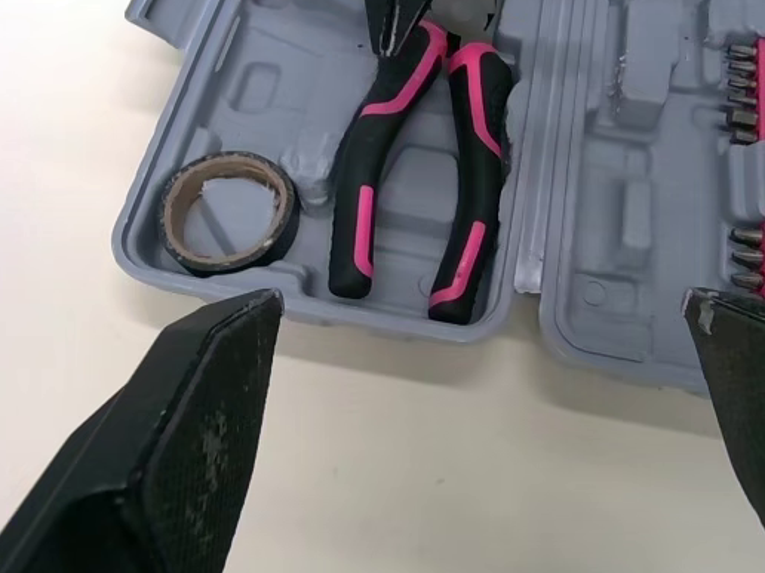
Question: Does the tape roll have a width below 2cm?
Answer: no

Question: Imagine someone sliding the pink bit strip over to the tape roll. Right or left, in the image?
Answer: left

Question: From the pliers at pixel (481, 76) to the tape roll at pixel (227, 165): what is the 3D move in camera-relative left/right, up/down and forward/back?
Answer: left: 8.1cm; down: 3.1cm; back: 0.8cm

